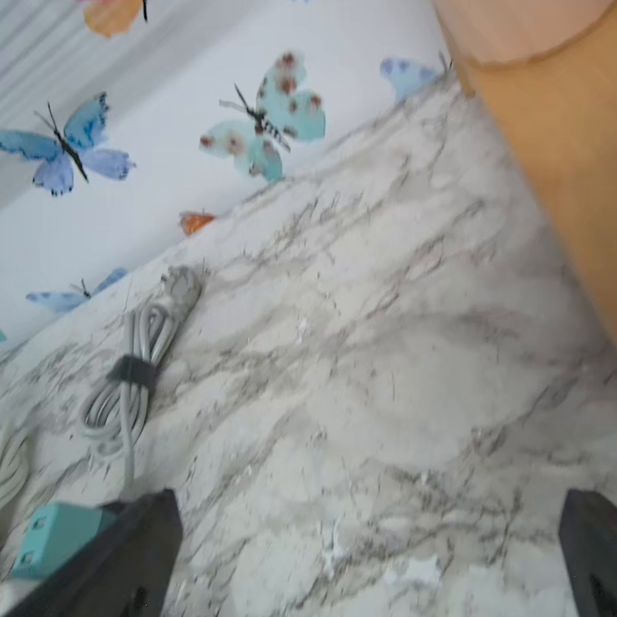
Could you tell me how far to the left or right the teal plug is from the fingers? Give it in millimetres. left 190 mm
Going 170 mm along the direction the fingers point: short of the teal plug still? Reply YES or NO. NO
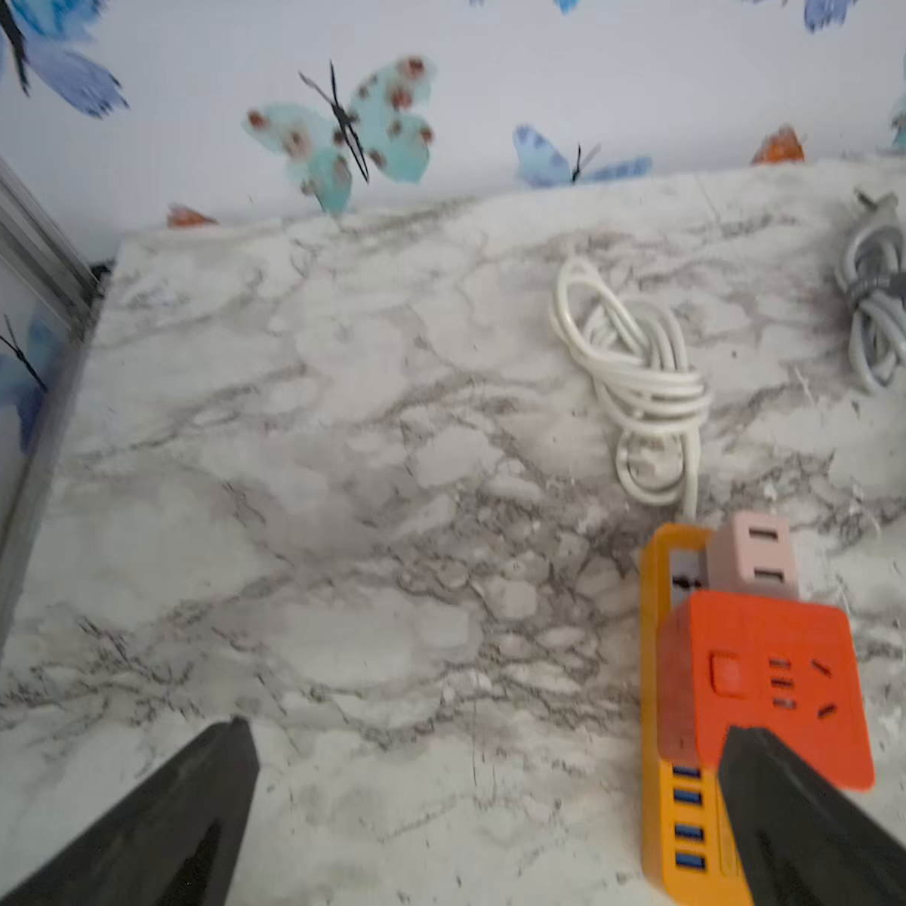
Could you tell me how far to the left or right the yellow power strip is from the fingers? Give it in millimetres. right 88 mm
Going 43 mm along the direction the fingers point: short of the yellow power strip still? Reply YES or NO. YES
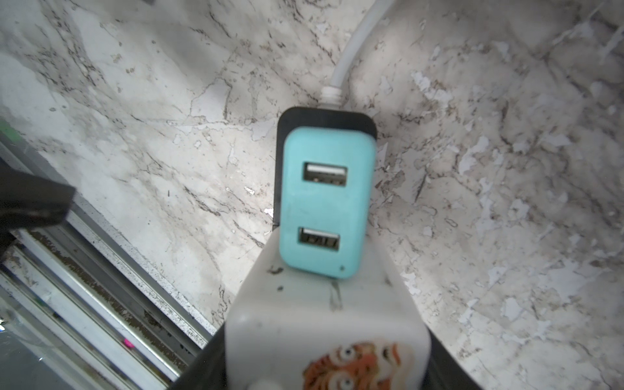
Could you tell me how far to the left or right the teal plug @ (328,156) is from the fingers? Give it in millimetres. right 3 mm
